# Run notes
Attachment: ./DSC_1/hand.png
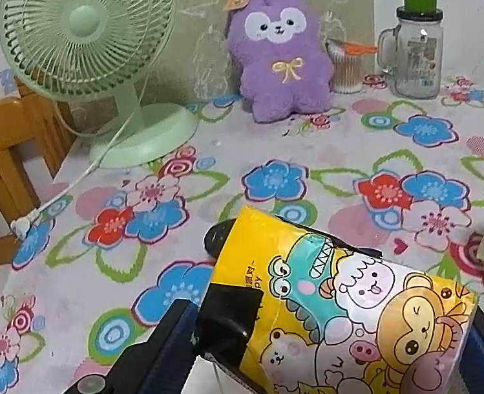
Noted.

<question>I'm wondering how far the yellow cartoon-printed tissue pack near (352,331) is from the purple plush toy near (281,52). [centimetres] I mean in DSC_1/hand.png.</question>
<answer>50.0 cm.</answer>
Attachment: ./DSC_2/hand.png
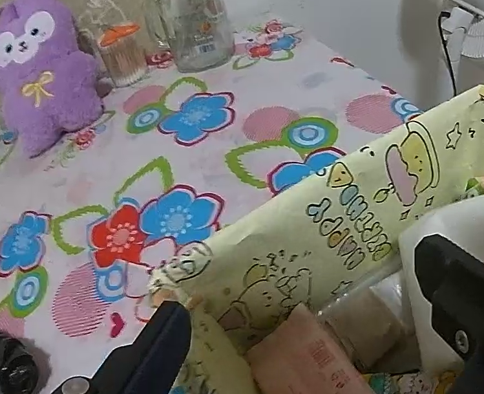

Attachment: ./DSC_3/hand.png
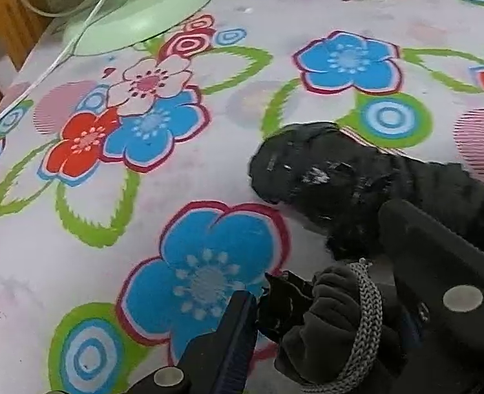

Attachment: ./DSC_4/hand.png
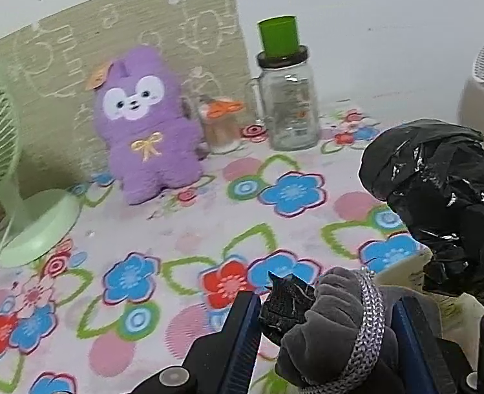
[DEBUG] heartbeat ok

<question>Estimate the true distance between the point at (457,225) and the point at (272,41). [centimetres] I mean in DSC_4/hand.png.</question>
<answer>43.4 cm.</answer>
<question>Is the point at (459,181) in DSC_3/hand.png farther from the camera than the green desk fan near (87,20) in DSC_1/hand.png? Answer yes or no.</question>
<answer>No.</answer>
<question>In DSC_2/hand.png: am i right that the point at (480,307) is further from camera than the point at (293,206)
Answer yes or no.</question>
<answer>No.</answer>
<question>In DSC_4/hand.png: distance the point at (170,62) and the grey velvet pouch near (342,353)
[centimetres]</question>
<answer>59.1 cm.</answer>
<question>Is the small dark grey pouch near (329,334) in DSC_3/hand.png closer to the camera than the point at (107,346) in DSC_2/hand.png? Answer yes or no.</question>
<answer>Yes.</answer>
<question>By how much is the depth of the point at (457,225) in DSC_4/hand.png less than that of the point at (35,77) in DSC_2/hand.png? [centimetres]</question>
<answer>29.8 cm.</answer>
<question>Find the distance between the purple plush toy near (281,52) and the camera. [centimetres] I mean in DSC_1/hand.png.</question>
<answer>53.3 cm.</answer>
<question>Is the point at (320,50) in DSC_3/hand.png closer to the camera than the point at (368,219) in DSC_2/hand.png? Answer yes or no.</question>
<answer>No.</answer>
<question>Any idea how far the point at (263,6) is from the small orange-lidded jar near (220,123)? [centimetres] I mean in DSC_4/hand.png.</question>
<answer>20.6 cm.</answer>
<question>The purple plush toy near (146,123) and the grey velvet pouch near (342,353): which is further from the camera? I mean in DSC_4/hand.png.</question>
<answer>The purple plush toy.</answer>
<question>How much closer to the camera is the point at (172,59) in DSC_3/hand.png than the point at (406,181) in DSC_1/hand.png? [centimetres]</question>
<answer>9.8 cm.</answer>
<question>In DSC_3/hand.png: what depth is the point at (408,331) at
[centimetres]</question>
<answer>9.3 cm.</answer>
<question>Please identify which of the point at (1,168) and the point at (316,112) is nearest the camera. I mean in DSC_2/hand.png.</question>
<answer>The point at (316,112).</answer>
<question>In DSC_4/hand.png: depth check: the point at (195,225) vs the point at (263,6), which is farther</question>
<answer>The point at (263,6).</answer>
